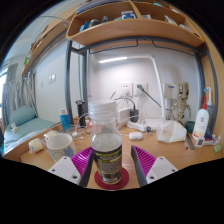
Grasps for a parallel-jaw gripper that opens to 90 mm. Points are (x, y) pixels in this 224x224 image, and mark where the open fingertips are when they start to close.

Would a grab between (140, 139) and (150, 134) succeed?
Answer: No

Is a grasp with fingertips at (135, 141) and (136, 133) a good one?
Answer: Yes

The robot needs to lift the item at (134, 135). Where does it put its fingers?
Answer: [[125, 139], [143, 134]]

